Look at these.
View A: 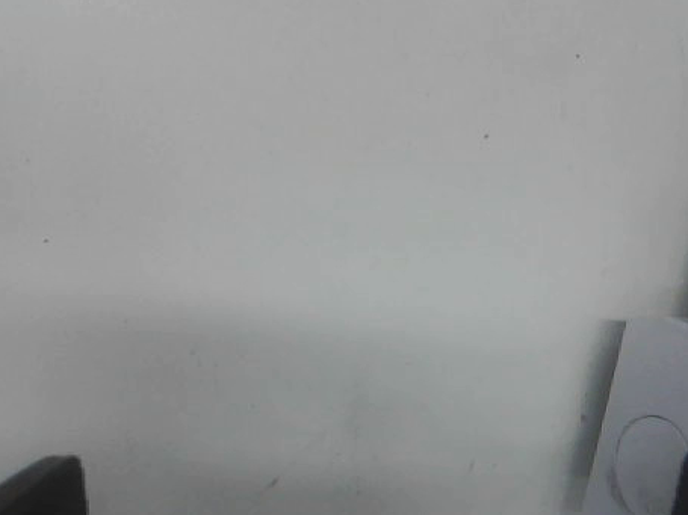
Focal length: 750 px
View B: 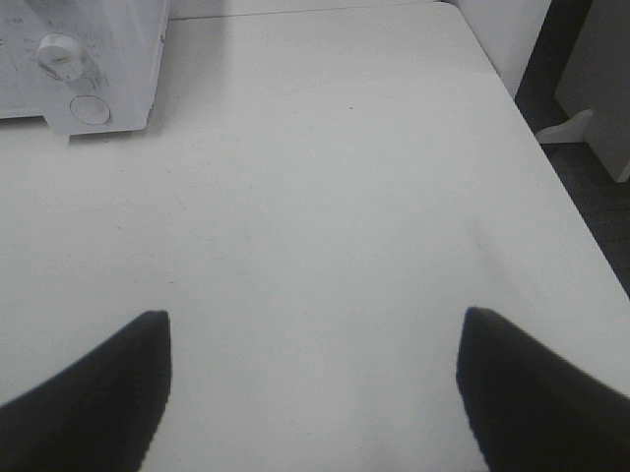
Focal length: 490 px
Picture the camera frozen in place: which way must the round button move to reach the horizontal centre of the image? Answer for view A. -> left
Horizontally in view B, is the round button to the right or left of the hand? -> left
